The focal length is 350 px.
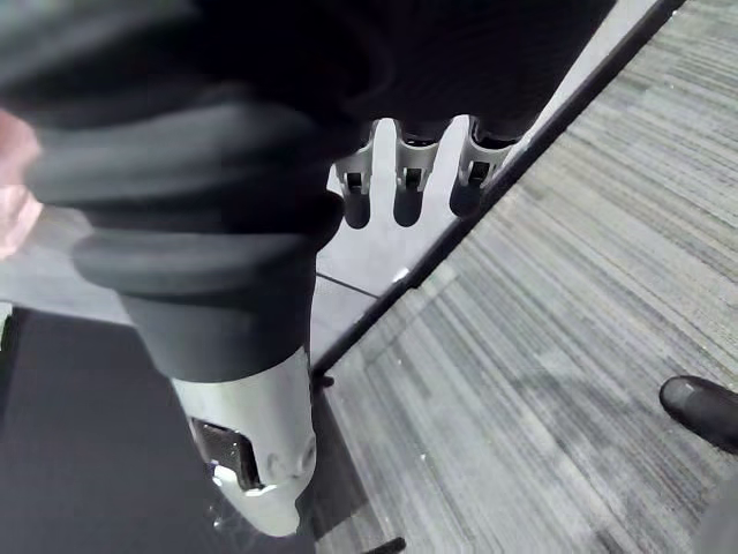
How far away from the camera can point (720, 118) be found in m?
0.51

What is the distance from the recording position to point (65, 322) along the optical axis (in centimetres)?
51.3

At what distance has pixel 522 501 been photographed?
21.85 inches

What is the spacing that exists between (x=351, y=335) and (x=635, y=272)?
570 millimetres

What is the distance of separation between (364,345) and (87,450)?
566 millimetres

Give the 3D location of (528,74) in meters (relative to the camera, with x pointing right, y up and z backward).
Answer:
(0.028, 0.036, -0.057)

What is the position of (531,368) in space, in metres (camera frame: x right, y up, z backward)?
(0.296, -0.135, -0.597)

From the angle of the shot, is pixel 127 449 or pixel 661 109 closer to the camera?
pixel 127 449

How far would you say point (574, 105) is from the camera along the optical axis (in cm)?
63.8

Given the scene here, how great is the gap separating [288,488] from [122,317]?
0.58 meters

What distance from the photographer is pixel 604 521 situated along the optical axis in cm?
48.1

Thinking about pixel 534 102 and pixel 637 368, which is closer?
pixel 534 102

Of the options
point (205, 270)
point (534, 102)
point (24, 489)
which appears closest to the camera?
point (205, 270)

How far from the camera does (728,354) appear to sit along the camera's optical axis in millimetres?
441

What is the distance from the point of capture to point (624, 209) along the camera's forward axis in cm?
56.6

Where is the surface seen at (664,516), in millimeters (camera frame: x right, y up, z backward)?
(399, -295, -442)

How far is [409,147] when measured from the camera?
0.434ft

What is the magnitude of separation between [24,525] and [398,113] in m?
0.52

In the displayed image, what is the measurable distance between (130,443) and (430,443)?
1.660 feet

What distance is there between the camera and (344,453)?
0.82m

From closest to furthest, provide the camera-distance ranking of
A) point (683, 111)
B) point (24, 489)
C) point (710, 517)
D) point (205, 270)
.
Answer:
point (205, 270), point (24, 489), point (710, 517), point (683, 111)

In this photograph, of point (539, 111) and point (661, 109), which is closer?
point (539, 111)

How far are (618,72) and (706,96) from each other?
15.2 cm
